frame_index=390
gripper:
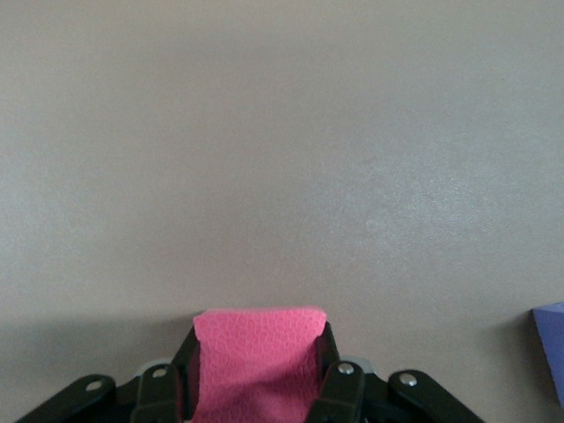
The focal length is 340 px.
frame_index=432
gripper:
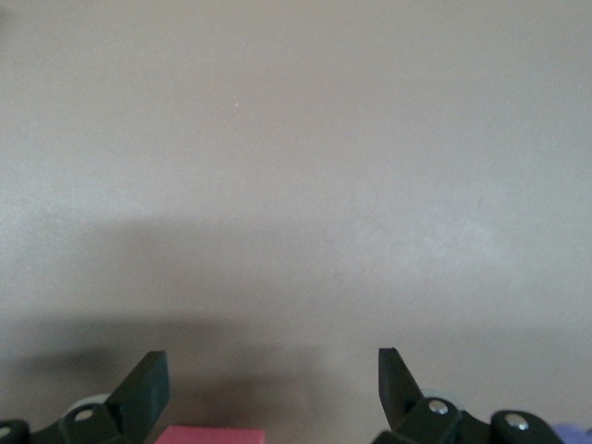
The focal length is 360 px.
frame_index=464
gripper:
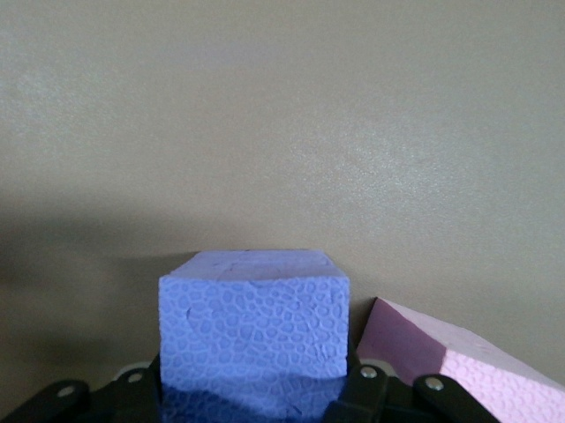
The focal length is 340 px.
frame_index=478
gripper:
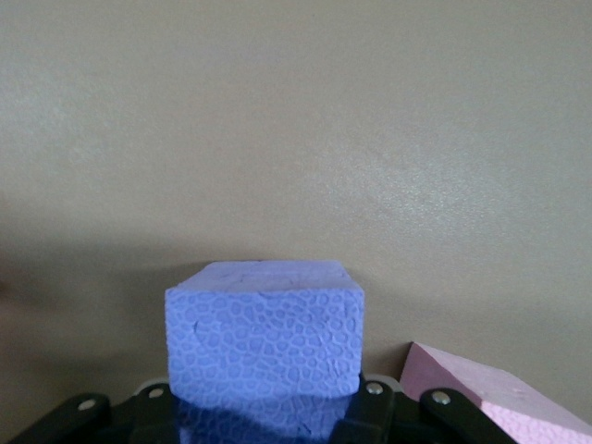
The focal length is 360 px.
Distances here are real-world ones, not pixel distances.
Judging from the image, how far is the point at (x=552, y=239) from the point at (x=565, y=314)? 4.2 centimeters.
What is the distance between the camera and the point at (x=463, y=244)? 19.0 centimeters.
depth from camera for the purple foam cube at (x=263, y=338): 10.4 centimeters.
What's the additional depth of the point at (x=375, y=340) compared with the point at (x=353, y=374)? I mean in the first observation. 9.3 centimeters.
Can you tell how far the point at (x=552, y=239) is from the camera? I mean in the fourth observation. 19.4 centimeters.
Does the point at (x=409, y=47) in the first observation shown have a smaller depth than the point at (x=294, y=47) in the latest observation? No.
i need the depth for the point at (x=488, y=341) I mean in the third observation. 18.4 centimeters.
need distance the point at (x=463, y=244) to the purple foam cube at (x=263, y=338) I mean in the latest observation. 13.2 centimeters.
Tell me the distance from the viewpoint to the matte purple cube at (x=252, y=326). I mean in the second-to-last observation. 10.5 centimeters.
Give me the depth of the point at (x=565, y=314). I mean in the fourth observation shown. 19.5 centimeters.
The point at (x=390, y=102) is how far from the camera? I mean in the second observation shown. 26.4 centimeters.
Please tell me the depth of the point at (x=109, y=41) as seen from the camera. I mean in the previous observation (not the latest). 15.7 centimeters.
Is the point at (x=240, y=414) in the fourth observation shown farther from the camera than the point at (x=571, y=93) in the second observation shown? No.
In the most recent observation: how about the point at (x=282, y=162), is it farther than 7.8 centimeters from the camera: Yes.
